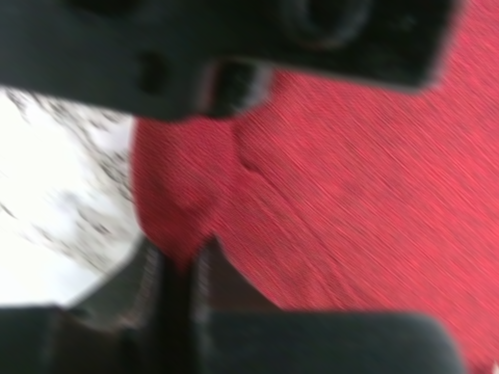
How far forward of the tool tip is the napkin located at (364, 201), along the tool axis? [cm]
1.7 centimeters

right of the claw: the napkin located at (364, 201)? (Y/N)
Y

